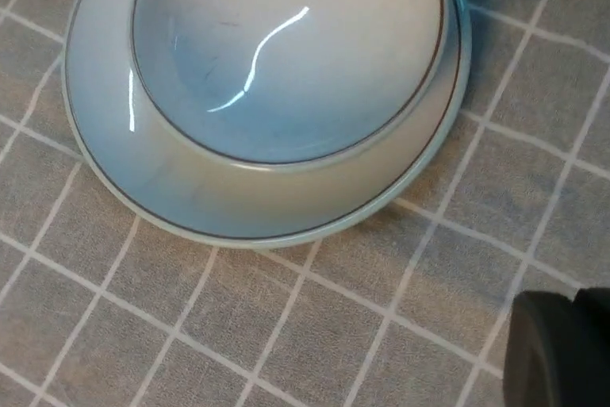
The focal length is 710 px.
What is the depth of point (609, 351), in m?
0.10
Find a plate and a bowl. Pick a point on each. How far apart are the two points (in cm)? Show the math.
Plate: pixel (234, 207), depth ≈ 30.6 cm
Bowl: pixel (293, 5), depth ≈ 33.1 cm
Gap across the image ≈ 9.6 cm
Depth gap = 33.1 − 30.6 = 2.5 cm
Distance = √(gap across the image² + depth gap²) = √(9.6² + 2.5²) = 9.9 cm
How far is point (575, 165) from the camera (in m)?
0.30
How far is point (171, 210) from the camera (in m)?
0.30
